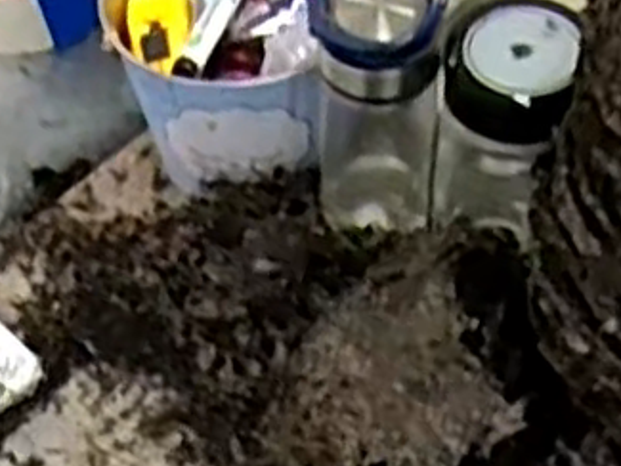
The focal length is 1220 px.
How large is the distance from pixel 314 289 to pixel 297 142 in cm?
10.2

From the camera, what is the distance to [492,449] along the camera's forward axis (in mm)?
594

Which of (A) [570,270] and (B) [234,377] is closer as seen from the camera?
(A) [570,270]

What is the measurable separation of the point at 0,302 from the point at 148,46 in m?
0.184

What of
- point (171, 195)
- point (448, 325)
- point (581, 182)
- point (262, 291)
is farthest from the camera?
point (171, 195)

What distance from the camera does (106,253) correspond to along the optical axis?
0.750 m

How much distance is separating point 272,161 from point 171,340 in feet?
0.420

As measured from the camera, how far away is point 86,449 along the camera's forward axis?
69.8 cm

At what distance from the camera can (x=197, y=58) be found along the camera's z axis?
706 millimetres

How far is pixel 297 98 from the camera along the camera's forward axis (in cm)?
71.0

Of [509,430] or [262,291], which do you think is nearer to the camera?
[509,430]

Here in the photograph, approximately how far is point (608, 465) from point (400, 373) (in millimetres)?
111

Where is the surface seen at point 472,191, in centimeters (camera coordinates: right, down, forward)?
(9.5, -2.4, 72.5)

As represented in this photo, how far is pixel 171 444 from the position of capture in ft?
2.274

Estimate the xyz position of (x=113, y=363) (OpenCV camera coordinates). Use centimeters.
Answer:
(-11.8, 7.8, 72.2)

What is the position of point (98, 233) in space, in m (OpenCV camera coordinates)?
(-0.136, 0.001, 0.778)

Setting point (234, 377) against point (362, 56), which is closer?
point (362, 56)

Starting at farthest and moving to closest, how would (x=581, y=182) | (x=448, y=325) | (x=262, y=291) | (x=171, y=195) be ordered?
(x=171, y=195), (x=262, y=291), (x=448, y=325), (x=581, y=182)

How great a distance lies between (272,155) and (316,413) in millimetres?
189

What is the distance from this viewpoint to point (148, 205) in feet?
2.636

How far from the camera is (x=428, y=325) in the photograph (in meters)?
0.624

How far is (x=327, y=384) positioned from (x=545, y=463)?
0.118m

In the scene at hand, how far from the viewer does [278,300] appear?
69.4 centimetres
